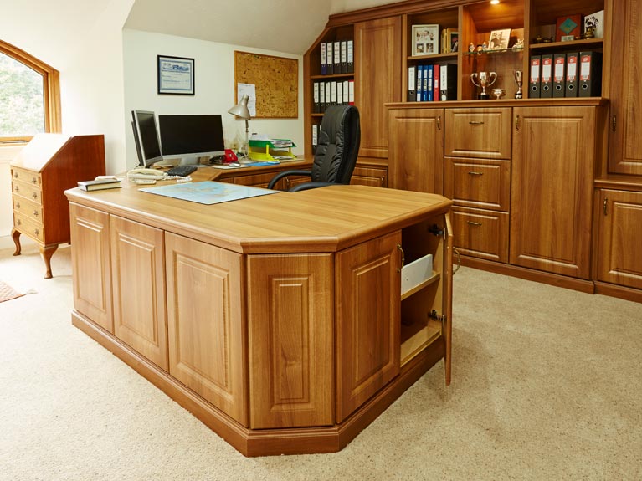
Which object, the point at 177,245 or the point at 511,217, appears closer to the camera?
the point at 177,245

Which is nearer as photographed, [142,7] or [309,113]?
[142,7]

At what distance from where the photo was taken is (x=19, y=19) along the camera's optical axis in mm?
4178

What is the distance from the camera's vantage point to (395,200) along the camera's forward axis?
8.32ft

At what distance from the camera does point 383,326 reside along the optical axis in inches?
84.9

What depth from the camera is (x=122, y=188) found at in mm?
3018

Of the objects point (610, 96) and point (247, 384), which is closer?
point (247, 384)

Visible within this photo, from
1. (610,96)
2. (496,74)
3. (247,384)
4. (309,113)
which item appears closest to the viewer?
(247,384)

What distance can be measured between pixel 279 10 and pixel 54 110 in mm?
2221

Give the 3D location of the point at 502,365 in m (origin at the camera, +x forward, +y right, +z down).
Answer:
(2.66, 0.89, 0.61)

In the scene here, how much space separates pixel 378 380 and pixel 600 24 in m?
3.09

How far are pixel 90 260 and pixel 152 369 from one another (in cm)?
76

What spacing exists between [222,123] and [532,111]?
8.43 ft

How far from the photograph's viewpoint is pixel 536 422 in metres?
2.16

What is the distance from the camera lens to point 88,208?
9.13 ft

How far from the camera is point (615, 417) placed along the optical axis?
2187mm

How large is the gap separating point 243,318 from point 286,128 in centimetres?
387

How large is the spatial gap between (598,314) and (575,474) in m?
1.73

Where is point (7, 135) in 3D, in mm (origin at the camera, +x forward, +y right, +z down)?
(4795, -2775, -935)

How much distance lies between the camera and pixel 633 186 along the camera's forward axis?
3.45 metres

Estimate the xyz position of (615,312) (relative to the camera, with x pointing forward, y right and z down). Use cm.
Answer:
(335, 183, 45)

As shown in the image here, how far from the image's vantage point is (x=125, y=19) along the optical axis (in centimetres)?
395

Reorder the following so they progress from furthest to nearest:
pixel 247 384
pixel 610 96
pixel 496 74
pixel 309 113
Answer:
pixel 309 113 → pixel 496 74 → pixel 610 96 → pixel 247 384
